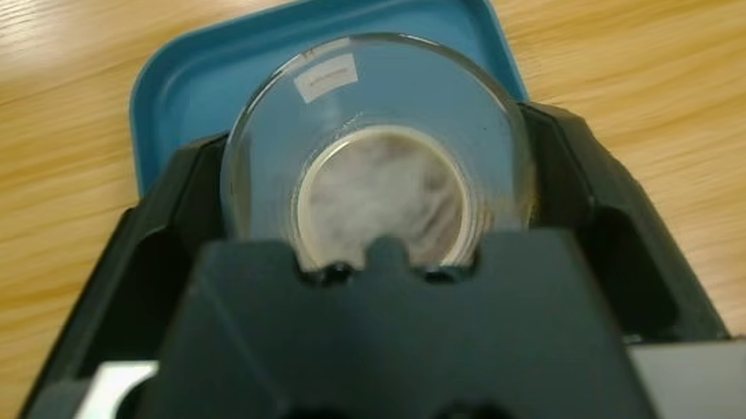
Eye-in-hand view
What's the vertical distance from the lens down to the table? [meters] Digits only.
0.174
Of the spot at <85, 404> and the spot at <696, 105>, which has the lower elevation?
spot at <696, 105>
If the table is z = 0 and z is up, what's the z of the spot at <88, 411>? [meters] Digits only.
0.122
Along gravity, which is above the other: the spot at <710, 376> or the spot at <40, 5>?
spot at <710, 376>
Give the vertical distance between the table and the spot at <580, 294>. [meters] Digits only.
0.119
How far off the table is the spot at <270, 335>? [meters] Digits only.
0.124
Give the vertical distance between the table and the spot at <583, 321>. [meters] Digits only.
0.122
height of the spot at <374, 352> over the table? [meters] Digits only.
0.125
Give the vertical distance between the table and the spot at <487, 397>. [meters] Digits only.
0.127
